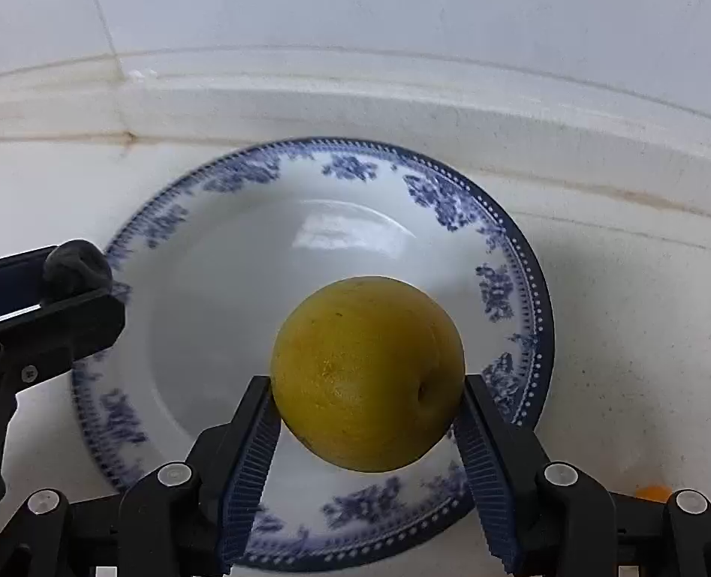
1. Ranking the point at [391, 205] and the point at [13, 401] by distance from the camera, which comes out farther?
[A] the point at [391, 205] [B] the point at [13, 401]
A
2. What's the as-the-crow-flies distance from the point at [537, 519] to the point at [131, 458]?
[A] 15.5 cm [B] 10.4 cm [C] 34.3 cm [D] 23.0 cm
A
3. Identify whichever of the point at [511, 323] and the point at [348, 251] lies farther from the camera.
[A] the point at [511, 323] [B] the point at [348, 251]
B
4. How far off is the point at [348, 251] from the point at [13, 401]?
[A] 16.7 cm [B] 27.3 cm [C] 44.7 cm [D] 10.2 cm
A
